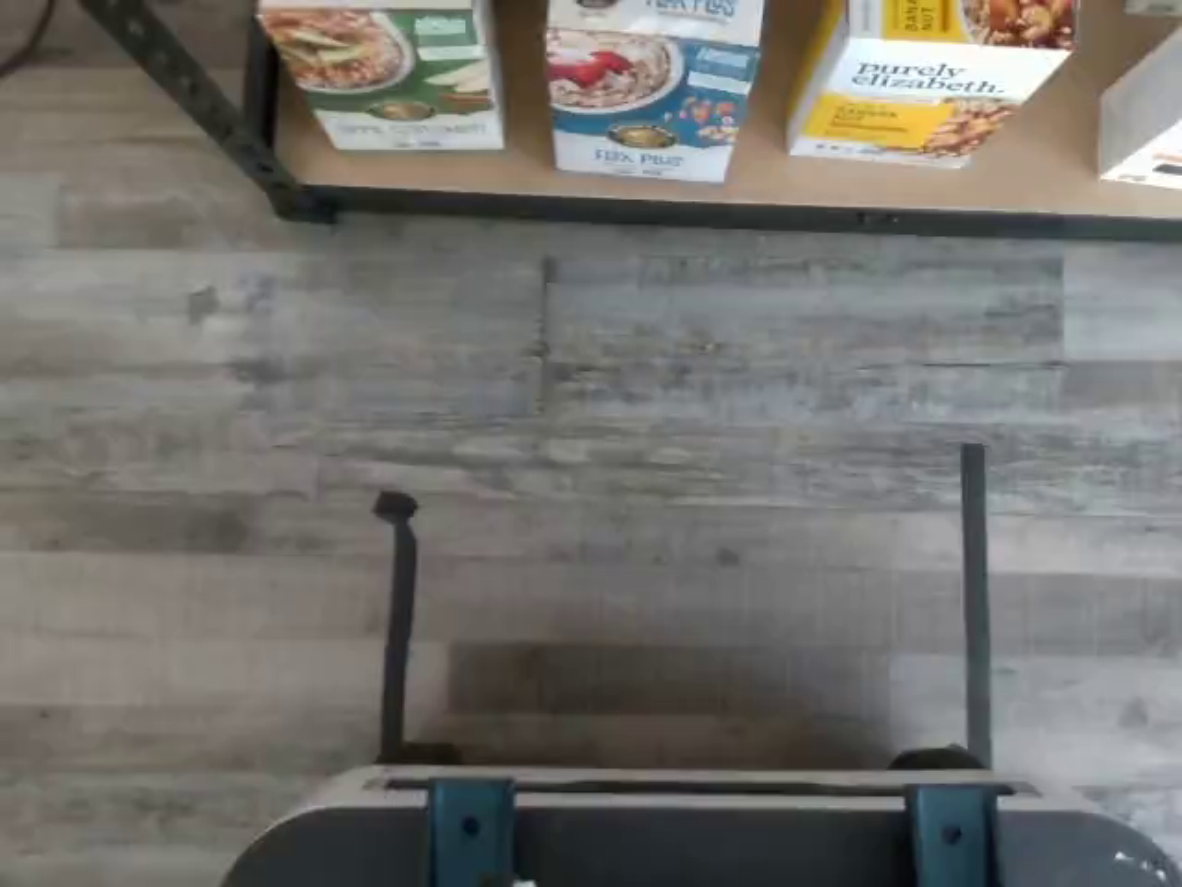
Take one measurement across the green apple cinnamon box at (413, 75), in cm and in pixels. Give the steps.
Actual size ≈ 13.0 cm
Endpoints: (290, 75), (497, 75)
Size in pixels = 497 - 290 = 207 px
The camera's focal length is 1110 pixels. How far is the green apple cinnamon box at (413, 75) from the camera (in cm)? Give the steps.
Depth = focal length · actual size / size in pixels = 1110 · 13.0 / 207 = 69.7 cm
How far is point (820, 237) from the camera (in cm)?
91.4
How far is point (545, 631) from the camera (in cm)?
89.4
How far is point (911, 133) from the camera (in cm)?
77.3
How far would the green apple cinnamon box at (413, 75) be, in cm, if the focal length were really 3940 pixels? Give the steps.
Depth = focal length · actual size / size in pixels = 3940 · 13.0 / 207 = 247.4 cm
